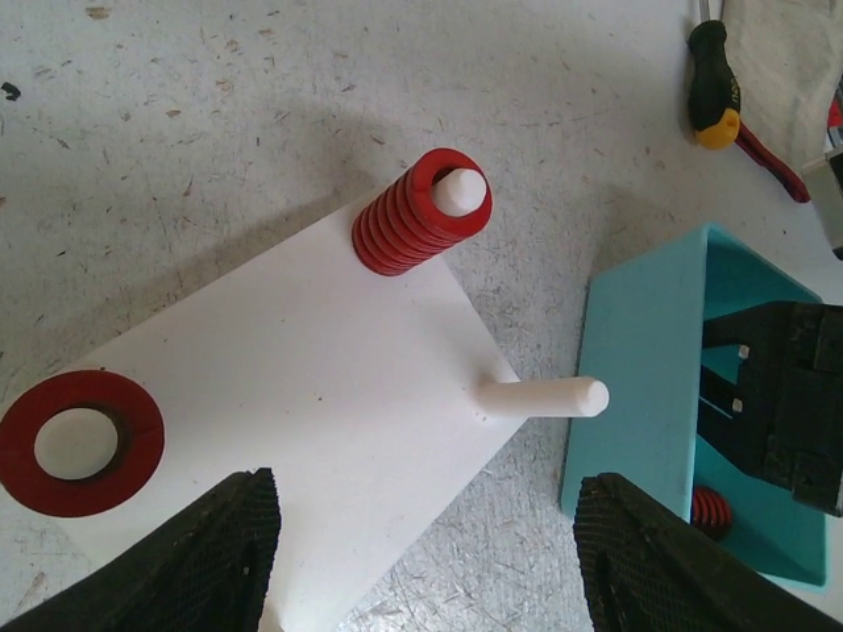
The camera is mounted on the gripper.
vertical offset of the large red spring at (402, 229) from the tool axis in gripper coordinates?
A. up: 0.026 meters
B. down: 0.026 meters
A
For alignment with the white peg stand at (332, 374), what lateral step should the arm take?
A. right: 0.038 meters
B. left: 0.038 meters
B
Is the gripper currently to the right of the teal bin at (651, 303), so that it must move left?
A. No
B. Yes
A
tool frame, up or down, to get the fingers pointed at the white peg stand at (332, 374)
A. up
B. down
B
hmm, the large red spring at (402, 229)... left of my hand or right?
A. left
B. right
A
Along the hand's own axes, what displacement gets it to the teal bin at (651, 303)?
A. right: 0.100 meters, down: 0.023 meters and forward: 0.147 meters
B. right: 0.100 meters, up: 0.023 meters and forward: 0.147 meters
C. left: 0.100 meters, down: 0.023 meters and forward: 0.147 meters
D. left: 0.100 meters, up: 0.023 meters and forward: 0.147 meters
A
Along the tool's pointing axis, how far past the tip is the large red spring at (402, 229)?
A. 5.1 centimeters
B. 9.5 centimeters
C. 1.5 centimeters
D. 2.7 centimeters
B
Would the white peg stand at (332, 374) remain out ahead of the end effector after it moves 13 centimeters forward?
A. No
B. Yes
A
